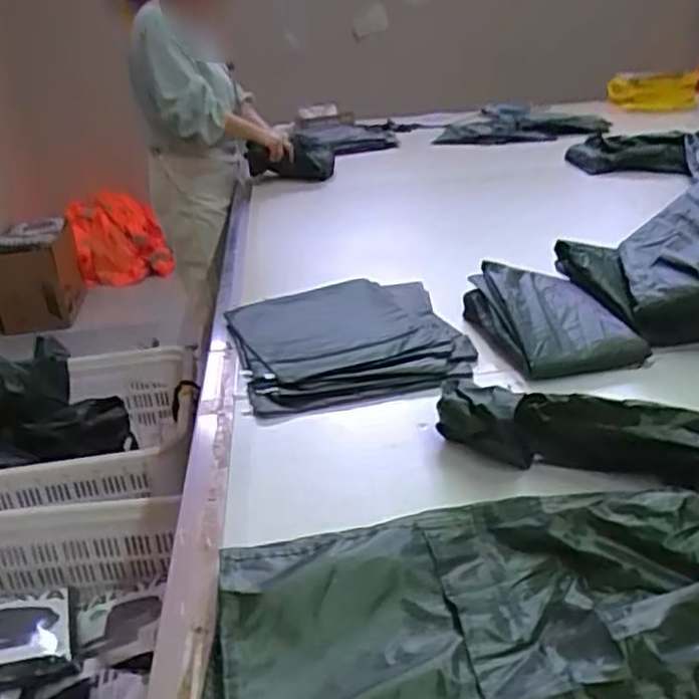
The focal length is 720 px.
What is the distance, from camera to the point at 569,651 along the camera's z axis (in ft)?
1.782

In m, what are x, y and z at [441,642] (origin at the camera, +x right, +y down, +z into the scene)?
(0.074, 0.236, 0.580)

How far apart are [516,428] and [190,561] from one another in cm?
37.0

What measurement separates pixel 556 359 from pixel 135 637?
3.126 ft

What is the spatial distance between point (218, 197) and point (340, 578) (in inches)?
61.72

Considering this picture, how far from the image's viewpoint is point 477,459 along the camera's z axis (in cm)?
82.2

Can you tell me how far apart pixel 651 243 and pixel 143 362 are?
1.410 m

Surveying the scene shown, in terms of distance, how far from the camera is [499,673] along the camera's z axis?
55.0cm

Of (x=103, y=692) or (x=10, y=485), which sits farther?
(x=10, y=485)

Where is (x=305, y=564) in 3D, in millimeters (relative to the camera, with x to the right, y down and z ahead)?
(-39, 191, 638)

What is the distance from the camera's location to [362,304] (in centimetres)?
120.9

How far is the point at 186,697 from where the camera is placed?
566mm

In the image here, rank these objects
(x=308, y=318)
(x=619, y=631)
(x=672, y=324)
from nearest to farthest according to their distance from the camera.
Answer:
(x=619, y=631) → (x=672, y=324) → (x=308, y=318)

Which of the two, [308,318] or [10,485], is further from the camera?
[10,485]

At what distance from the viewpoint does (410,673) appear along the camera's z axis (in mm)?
554

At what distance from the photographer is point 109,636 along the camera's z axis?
4.552 feet

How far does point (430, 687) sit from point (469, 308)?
0.712 metres

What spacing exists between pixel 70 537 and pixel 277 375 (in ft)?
2.470

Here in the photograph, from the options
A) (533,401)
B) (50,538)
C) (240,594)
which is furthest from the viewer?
(50,538)

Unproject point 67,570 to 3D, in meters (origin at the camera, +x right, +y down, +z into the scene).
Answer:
(-0.576, 0.453, 1.475)

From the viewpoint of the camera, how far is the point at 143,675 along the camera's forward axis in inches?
50.24

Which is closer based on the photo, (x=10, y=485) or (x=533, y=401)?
(x=533, y=401)

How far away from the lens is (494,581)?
638 millimetres
